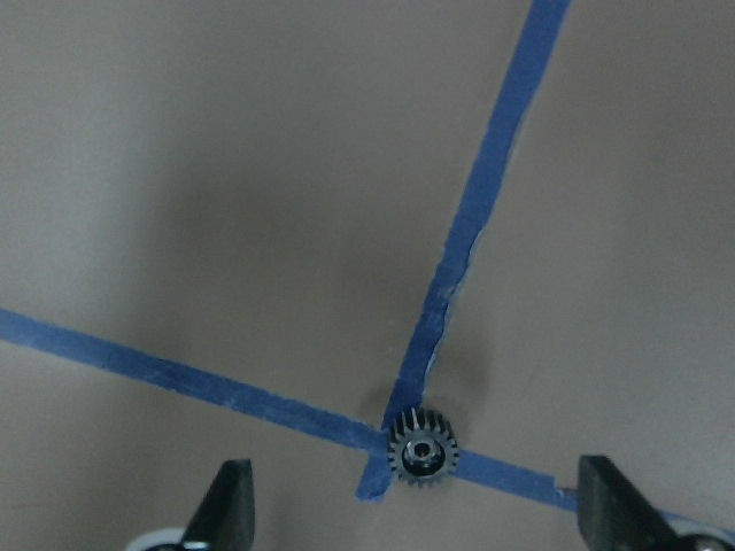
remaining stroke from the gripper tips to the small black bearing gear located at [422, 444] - 0.6cm
